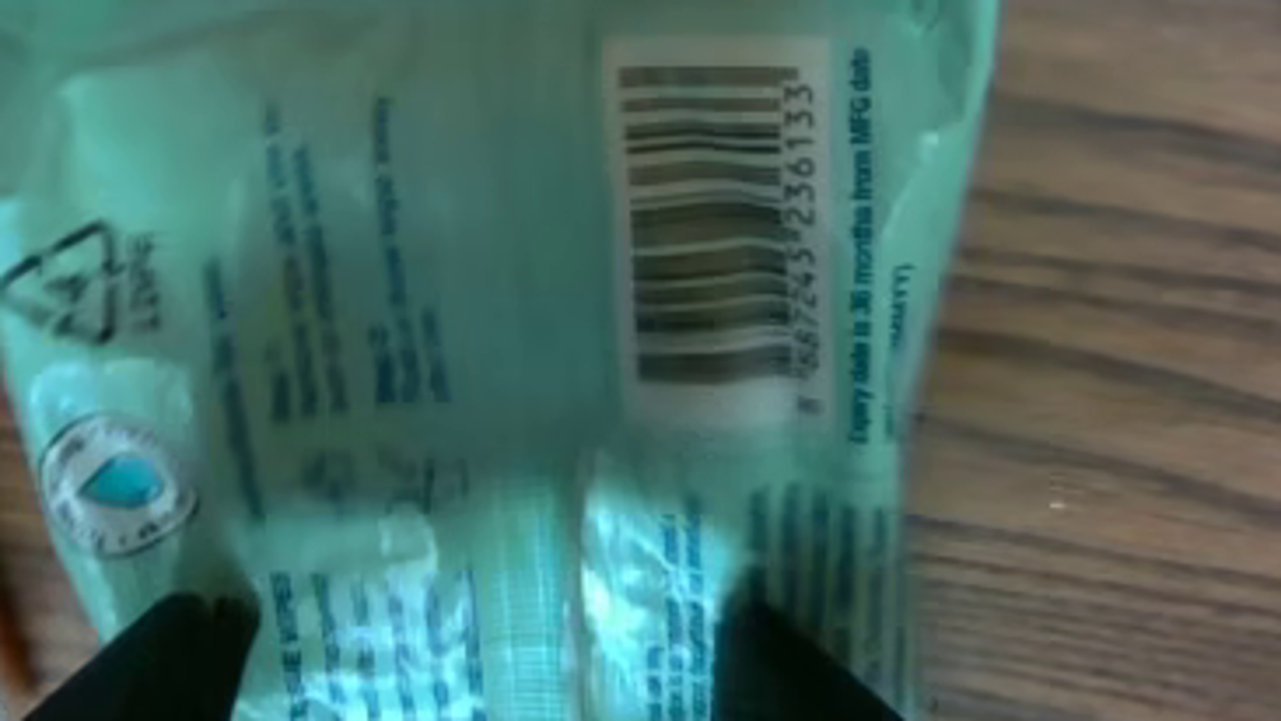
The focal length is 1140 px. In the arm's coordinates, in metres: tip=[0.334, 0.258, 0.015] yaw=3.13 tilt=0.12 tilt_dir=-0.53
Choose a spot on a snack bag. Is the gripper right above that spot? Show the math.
Snack bag: pixel (456, 166)
Where the gripper would land: (477, 660)
Error right in the picture ≈ -0.002 m
Error up in the picture ≈ 0.044 m
Picture right, in the arm's axes = (cos(yaw), sin(yaw)) = (cos(3.13), sin(3.13)) = (-1.000, 0.012)
Picture up, in the arm's axes = (-sin(yaw), cos(yaw)) = (-0.012, -1.000)
Move = error right * picture right + error up * picture up = -0.002 * (-1.000, 0.012) + 0.044 * (-0.012, -1.000) = (0.001, -0.044) m
New position = tip + move = (0.334, 0.258) + (0.001, -0.044) = (0.335, 0.214) m
Distance to move = sqrt(0.001^2 + (-0.044)^2) = 0.044 m
Lined up (within 0.02 m)? 0.044 >= 0.02, so no
